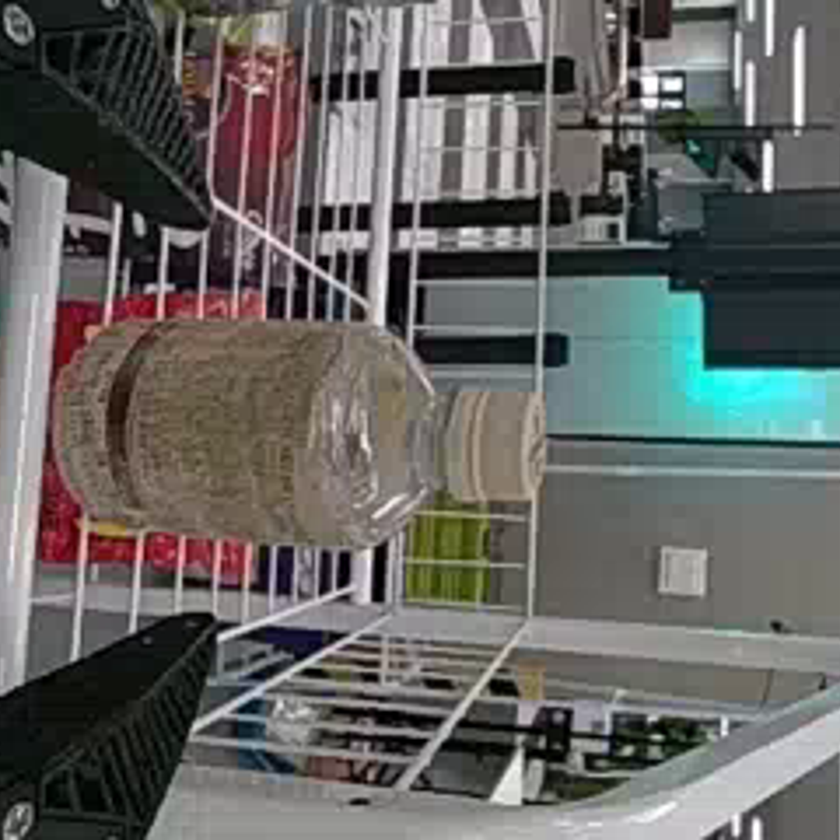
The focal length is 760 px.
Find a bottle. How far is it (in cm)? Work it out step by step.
Location: (271, 432)
Edges: (299, 323), (299, 544)
Span in the image = 544 - 323 = 221 px
Real span ≈ 5.7 cm
Depth = focal length × real span / span in the image = 760 × 5.7 / 221 = 19.6 cm
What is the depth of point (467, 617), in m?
0.411
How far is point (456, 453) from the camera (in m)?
0.192
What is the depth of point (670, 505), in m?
1.998
